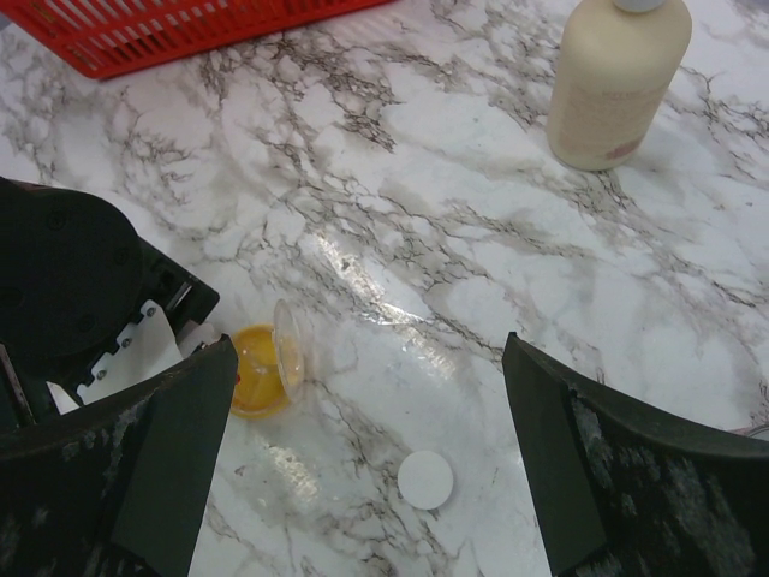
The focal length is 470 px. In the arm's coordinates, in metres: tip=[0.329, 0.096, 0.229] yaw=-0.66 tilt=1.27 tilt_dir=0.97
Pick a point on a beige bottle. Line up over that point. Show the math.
Beige bottle: pixel (623, 47)
Spot straight below the gripper: (430, 428)
Gap right in the picture ≈ 0.139 m
Gap up in the picture ≈ 0.208 m
Picture right, in the arm's axes = (cos(yaw), sin(yaw)) = (cos(-0.66), sin(-0.66)) = (0.790, -0.613)
Picture up, in the arm's axes = (-sin(yaw), cos(yaw)) = (0.613, 0.790)
Move = gap right × picture right + gap up × picture up = 0.139 × (0.790, -0.613) + 0.208 × (0.613, 0.790) = (0.237, 0.079) m
New position = tip + move = (0.329, 0.096) + (0.237, 0.079) = (0.566, 0.175) m
Length of the move = √(0.237² + 0.079²) = 0.250 m
Lined up before moving (within 0.02 m)? 0.250 ≥ 0.02, so no
